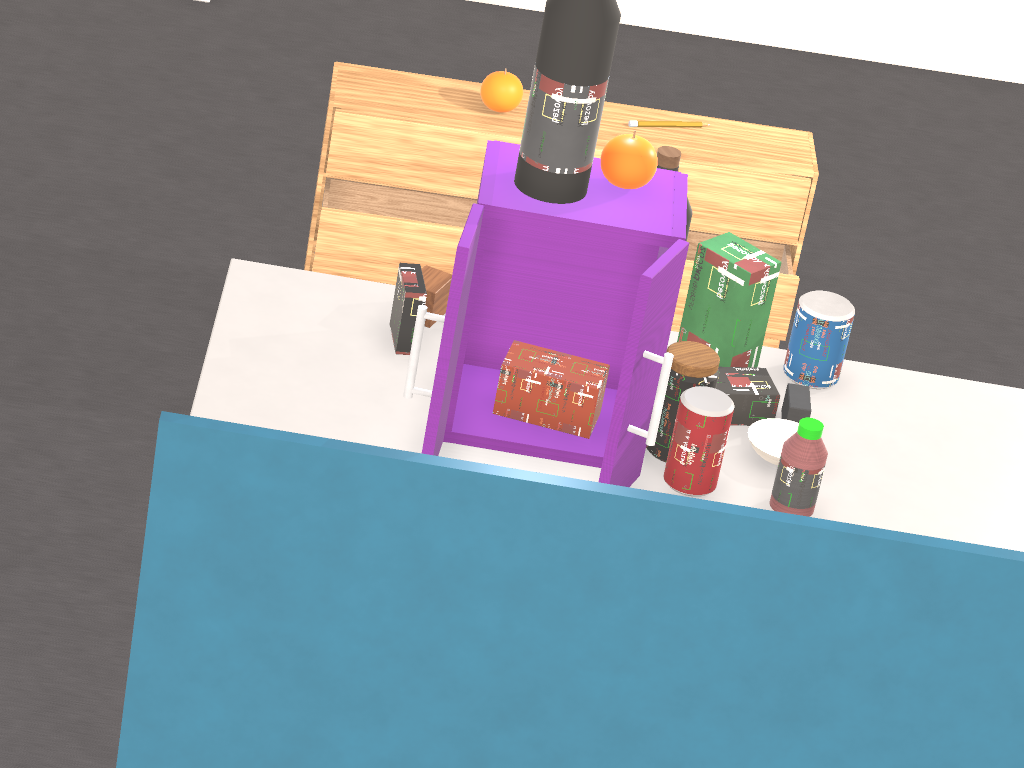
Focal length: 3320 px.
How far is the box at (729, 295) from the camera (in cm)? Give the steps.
Actual size ~ 14.8 cm
Edges: (717, 352), (742, 239)
Size in the image = sqrt((742 - 717)**2 + (352 - 239)**2) = 116 px
Distance = focal length * actual size / size in the image = 3320 * 14.8 / 116 = 423.6 cm
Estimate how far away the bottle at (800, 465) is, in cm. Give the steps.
Actual size ~ 5.5 cm
Edges: (779, 461), (823, 471)
Size in the image = sqrt((823 - 779)**2 + (471 - 461)**2) = 45 px
Distance = focal length * actual size / size in the image = 3320 * 5.5 / 45 = 405.8 cm
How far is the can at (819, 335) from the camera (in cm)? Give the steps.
Actual size ~ 12.4 cm
Edges: (807, 385), (830, 292)
Size in the image = sqrt((830 - 807)**2 + (385 - 292)**2) = 96 px
Distance = focal length * actual size / size in the image = 3320 * 12.4 / 96 = 428.8 cm
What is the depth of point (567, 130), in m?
3.871
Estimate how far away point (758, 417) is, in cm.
420.1
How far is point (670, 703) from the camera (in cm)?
379.0
